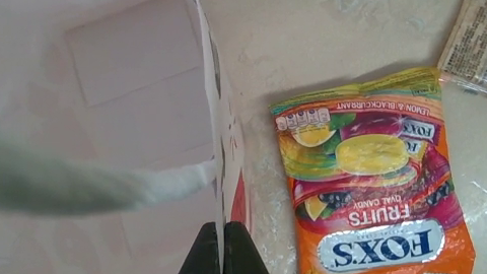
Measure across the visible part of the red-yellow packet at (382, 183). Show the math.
Real size ≈ 12.2 cm
Opposite edges: (292, 198), (450, 172)
Size in pixels = √((450 − 292)² + (198 − 172)²) = 160 px
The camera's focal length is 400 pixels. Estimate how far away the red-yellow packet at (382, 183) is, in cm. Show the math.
Distance = focal length × real size / size in pixels = 400 × 12.2 / 160 = 30.5 cm
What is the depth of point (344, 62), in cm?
32.9
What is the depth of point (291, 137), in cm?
31.2
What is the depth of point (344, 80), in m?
0.329
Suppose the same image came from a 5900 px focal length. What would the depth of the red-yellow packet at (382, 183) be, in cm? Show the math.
Distance = focal length × real size / size in pixels = 5900 × 12.2 / 160 = 449.9 cm
